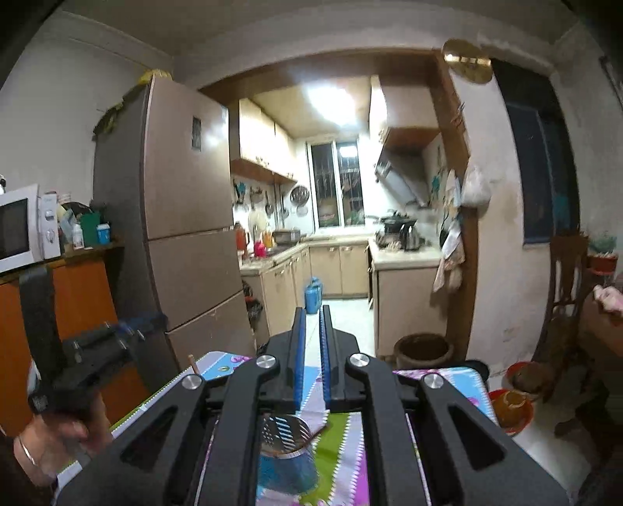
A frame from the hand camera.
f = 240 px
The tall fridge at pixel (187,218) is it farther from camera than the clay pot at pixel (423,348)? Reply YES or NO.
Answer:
NO
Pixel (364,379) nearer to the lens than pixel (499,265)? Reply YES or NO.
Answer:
YES
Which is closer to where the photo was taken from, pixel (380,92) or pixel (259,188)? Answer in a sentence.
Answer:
The nearer to the camera, of pixel (380,92) and pixel (259,188), is pixel (380,92).
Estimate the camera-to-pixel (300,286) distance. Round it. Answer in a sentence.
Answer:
From the lens, pixel (300,286) is about 9 feet away.
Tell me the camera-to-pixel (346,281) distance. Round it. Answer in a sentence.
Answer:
Looking through the camera, pixel (346,281) is about 10 feet away.
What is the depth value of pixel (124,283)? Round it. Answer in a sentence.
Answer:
The distance from the camera to pixel (124,283) is 3 feet.
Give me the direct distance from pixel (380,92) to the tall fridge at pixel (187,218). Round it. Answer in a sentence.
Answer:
The estimated distance from the tall fridge at pixel (187,218) to pixel (380,92) is 5 feet.
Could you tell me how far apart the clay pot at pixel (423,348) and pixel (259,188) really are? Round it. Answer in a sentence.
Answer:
Between the clay pot at pixel (423,348) and pixel (259,188), the distance is 9 feet.
